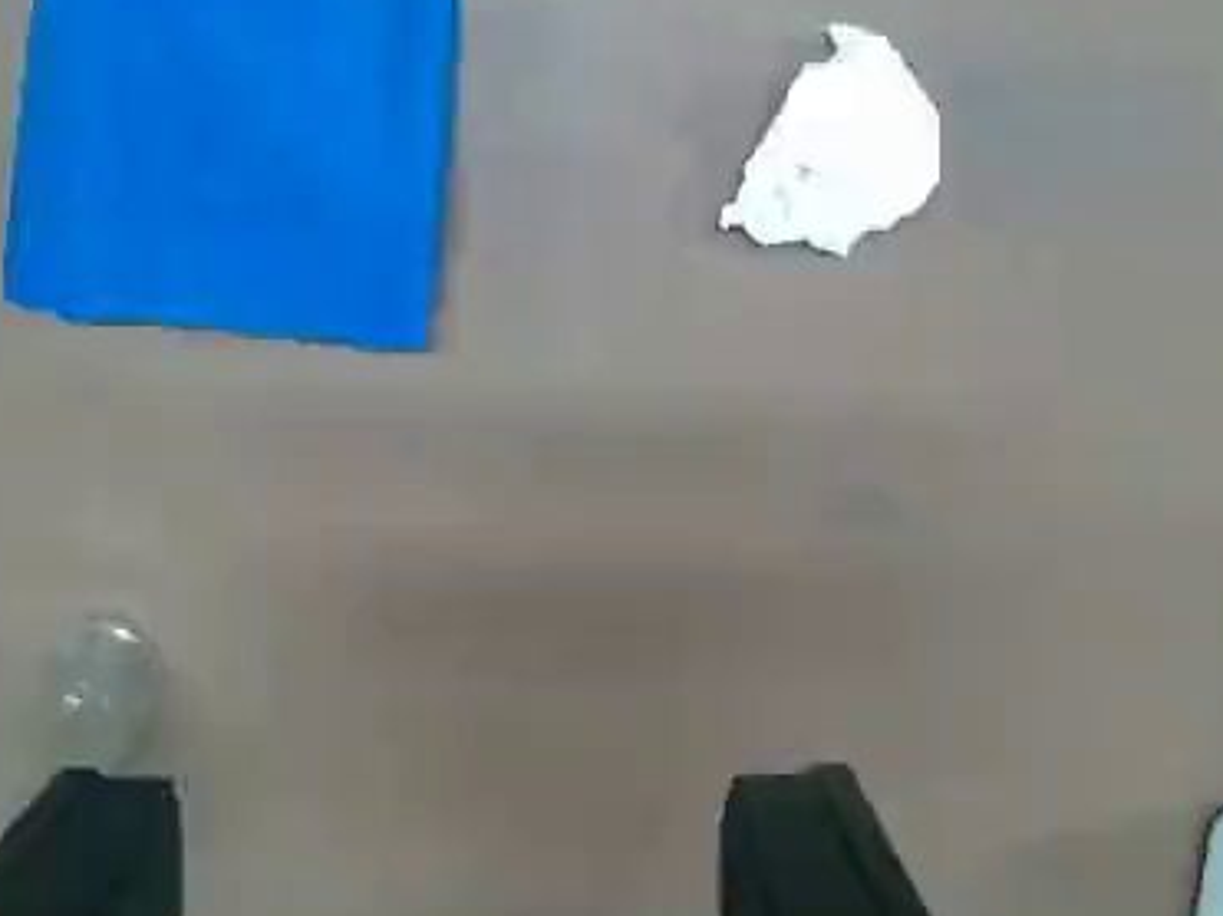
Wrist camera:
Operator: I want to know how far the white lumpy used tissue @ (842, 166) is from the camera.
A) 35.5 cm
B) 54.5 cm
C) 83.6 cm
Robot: B
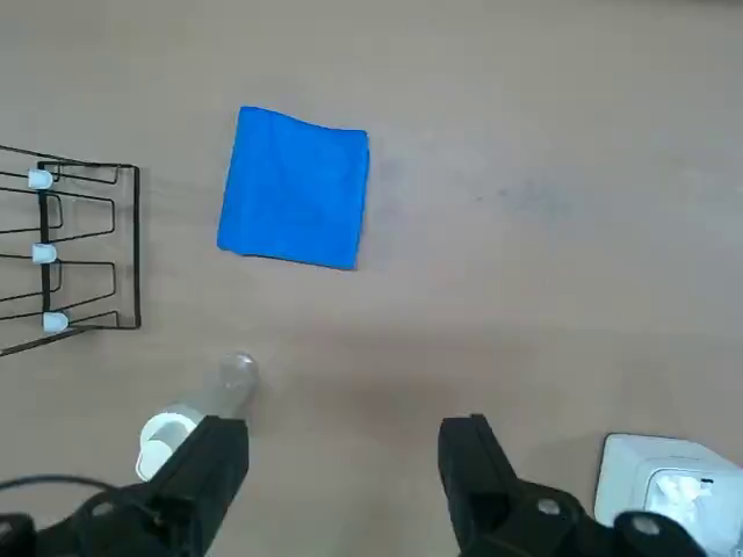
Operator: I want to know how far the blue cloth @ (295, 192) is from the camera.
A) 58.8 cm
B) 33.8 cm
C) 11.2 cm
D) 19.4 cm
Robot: A
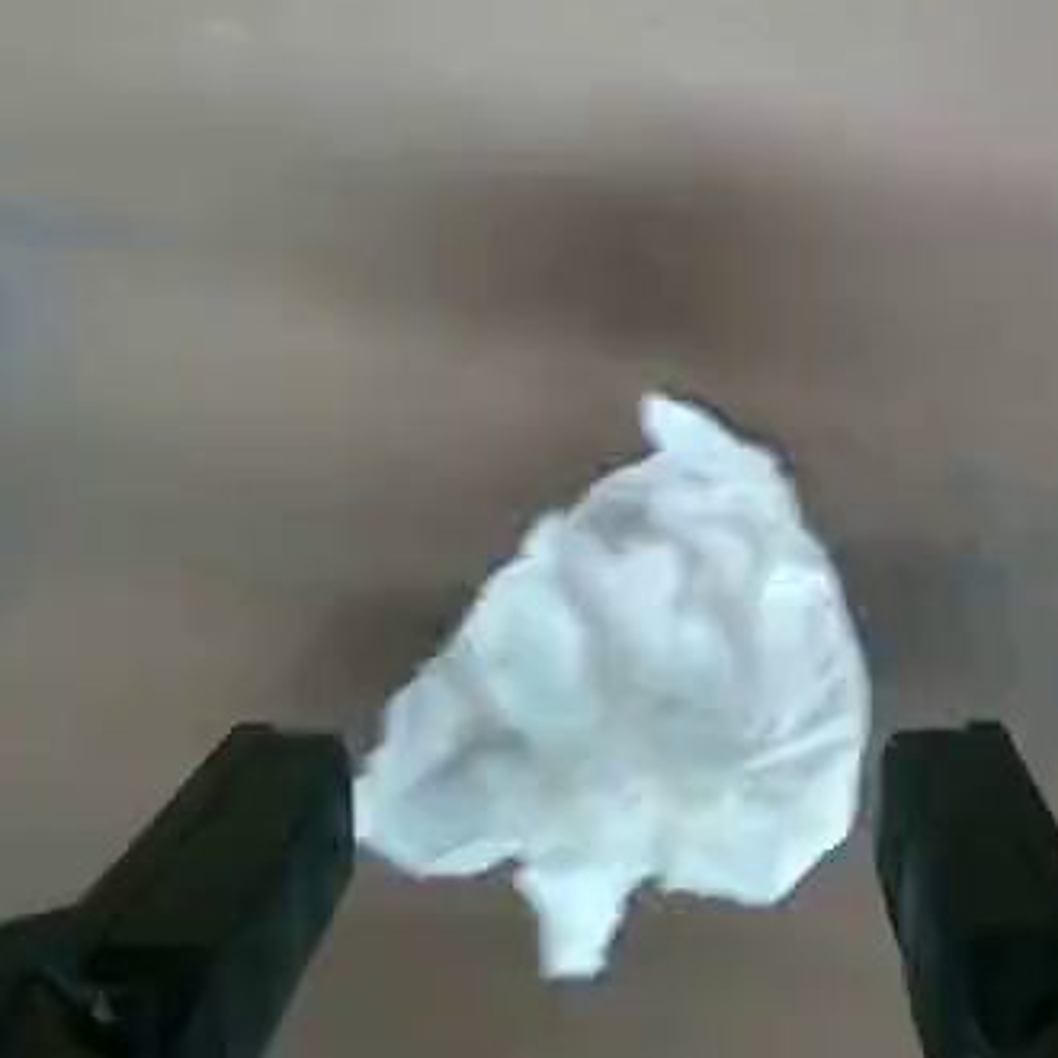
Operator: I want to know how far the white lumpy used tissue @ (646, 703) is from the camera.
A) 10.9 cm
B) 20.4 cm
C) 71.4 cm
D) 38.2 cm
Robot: B
